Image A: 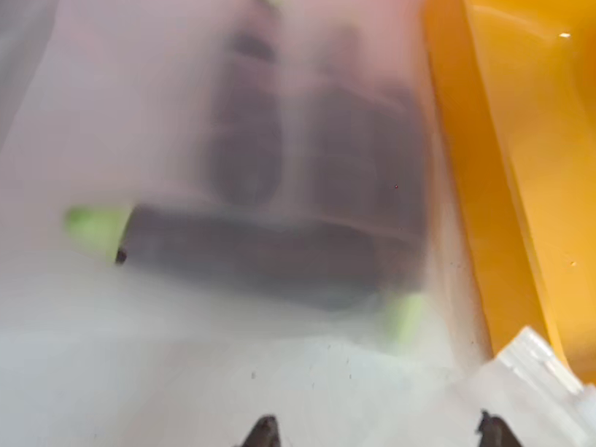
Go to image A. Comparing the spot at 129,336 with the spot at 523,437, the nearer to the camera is the spot at 523,437.
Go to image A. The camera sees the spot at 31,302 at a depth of 235 millimetres.
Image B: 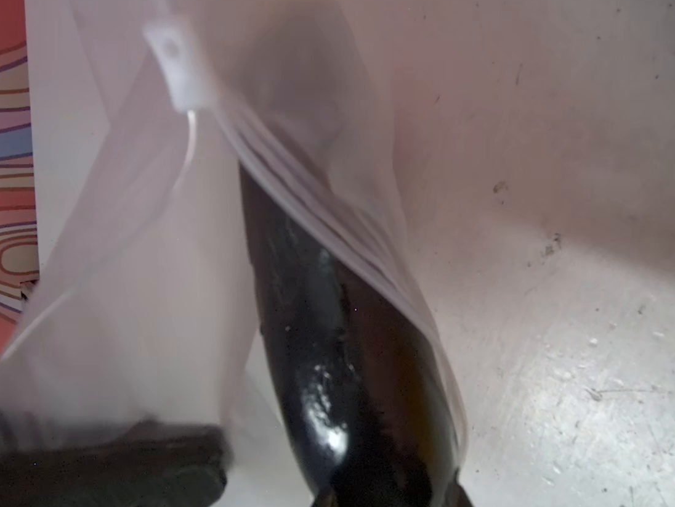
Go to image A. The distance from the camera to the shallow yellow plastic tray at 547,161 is 402 millimetres.
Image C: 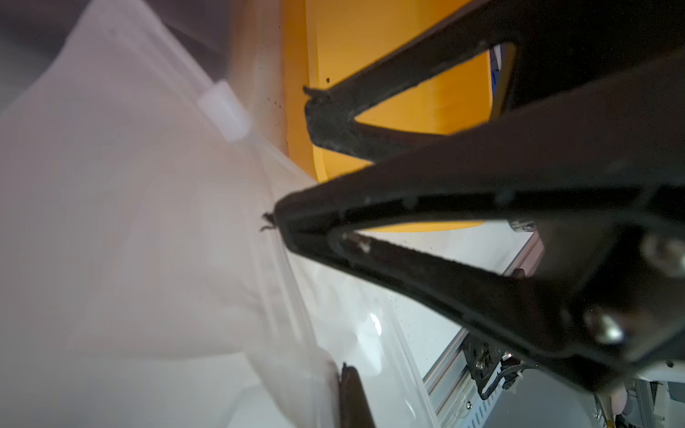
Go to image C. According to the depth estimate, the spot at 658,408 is 973 millimetres from the camera.
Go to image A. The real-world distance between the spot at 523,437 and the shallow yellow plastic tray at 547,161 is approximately 314 millimetres.
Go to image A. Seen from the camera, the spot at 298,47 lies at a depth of 325 millimetres.
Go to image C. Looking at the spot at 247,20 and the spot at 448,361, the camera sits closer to the spot at 247,20.
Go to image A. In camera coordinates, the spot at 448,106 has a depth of 346 millimetres.
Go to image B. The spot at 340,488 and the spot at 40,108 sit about 484 millimetres from each other.
